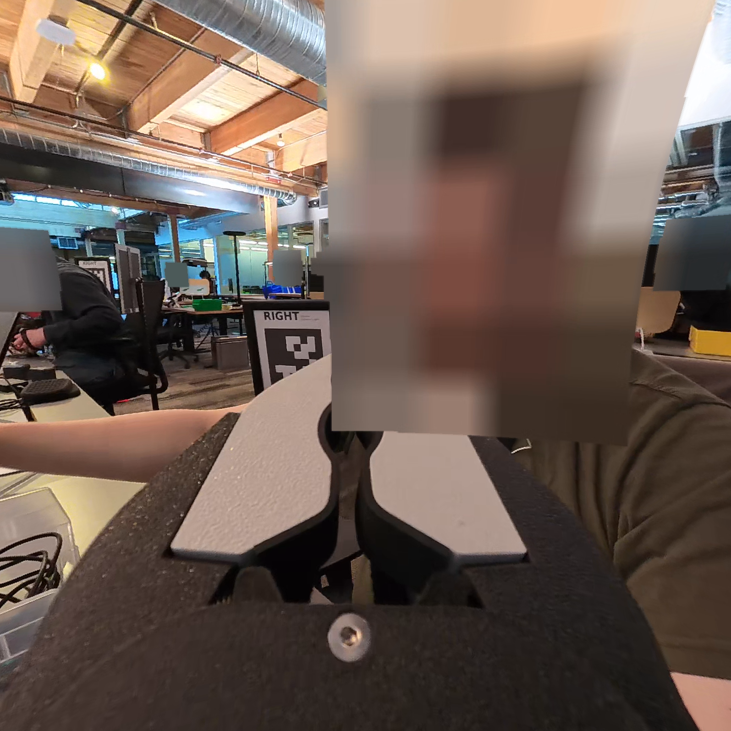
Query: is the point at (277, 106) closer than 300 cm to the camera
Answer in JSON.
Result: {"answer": false}
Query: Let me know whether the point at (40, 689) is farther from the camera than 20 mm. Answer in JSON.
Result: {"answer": true}
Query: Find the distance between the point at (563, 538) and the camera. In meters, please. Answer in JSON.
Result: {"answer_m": 0.07}
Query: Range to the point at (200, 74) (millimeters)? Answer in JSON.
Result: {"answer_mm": 3777}
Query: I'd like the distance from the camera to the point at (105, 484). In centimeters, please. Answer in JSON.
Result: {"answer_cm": 64}
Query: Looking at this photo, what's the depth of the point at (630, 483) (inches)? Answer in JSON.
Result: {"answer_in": 12}
